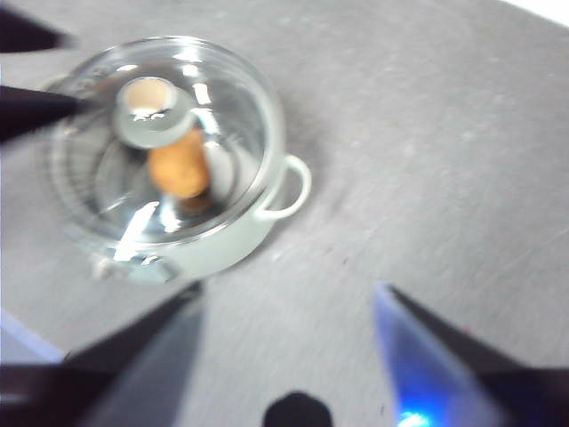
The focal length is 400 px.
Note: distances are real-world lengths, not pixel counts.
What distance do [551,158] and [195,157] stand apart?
1.569 feet

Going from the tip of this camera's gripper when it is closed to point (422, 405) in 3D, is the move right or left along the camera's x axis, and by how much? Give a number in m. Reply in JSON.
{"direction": "right", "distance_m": 0.032}

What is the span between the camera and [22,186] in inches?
20.45

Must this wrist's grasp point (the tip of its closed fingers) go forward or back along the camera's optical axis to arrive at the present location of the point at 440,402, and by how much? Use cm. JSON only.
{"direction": "back", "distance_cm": 4.5}

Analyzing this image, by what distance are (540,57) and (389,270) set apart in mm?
429

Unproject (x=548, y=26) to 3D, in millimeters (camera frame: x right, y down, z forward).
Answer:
(415, -301, 647)

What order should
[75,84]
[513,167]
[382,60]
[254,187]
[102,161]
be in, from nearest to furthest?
1. [254,187]
2. [75,84]
3. [102,161]
4. [513,167]
5. [382,60]

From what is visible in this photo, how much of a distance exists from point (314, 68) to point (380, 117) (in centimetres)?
12.7

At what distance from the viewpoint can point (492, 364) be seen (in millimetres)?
82

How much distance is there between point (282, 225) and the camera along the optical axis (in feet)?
1.68

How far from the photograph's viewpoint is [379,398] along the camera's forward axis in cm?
43.7

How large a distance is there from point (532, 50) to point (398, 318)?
68.5 cm

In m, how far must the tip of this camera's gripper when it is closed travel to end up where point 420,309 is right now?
0.04

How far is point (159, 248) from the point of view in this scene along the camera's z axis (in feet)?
1.18

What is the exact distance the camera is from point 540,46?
630 mm

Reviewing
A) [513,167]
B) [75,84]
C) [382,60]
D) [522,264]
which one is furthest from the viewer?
[382,60]

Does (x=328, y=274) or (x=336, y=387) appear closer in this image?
(x=336, y=387)

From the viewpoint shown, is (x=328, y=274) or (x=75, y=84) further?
(x=328, y=274)

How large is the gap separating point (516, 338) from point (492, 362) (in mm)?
454

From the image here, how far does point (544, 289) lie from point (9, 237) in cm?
65.4

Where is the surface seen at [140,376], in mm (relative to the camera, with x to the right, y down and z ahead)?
(-31, 34, 83)

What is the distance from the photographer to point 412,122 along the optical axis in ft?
1.88

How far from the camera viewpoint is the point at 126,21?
0.63m

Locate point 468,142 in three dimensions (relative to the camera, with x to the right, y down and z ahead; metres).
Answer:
(0.246, -0.097, 0.561)

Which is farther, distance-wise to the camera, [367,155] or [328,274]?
[367,155]

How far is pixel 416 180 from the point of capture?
53.9 centimetres

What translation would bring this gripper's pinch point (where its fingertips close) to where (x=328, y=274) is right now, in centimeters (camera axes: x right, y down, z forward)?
(4.5, 5.0, 35.4)
